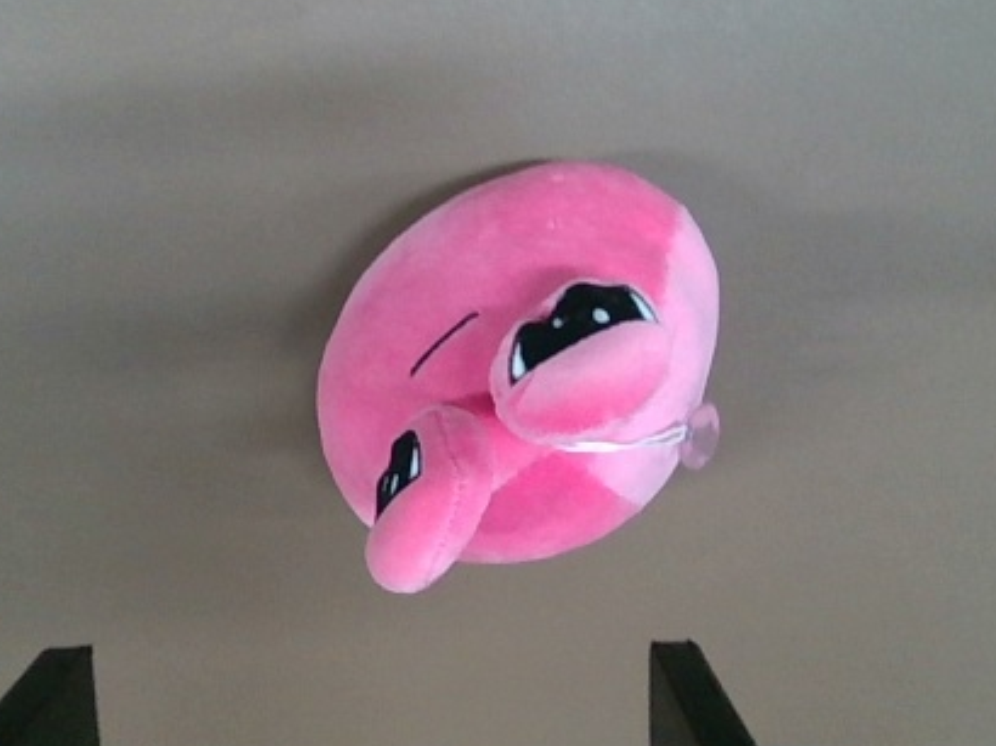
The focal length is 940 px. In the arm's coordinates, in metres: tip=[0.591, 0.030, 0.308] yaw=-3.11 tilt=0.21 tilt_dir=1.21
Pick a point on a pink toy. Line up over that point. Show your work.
Pink toy: at (518, 353)
Going straight down, the gripper lands at: (444, 306)
Offset right in the image ≈ 0.027 m
Offset up in the image ≈ 0.005 m, after correcting for the viewing angle (in raw pixels, the point is below the landing spot)
Image right, in the arm's axes = (cos(yaw), sin(yaw)) = (cos(-3.11), sin(-3.11)) = (-1.000, -0.032)
Image up, in the arm's axes = (-sin(yaw), cos(yaw)) = (0.032, -1.000)
Move = offset right × image right + offset up × image up = 0.027 × (-1.000, -0.032) + 0.005 × (0.032, -1.000) = (-0.027, -0.006) m
New position = tip + move = (0.591, 0.030) + (-0.027, -0.006) = (0.564, 0.024) m
Distance to move = √((-0.027)² + (-0.006)²) = 0.028 m
Lined up already (within 0.02 m)? 0.028 ≥ 0.02, so no
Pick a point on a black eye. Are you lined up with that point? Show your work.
Black eye: at (406, 462)
Going straight down, the gripper lands at: (444, 306)
Offset right in the image ≈ -0.009 m
Offset up in the image ≈ -0.033 m
Image right, in the arm's axes = (cos(yaw), sin(yaw)) = (cos(-3.11), sin(-3.11)) = (-1.000, -0.032)
Image up, in the arm's axes = (-sin(yaw), cos(yaw)) = (0.032, -1.000)
Move = offset right × image right + offset up × image up = -0.009 × (-1.000, -0.032) + (-0.033) × (0.032, -1.000) = (0.008, 0.033) m
New position = tip + move = (0.591, 0.030) + (0.008, 0.033) = (0.599, 0.063) m
Distance to move = √(0.008² + 0.033²) = 0.034 m
Lined up (within 0.02 m)? 0.034 ≥ 0.02, so no
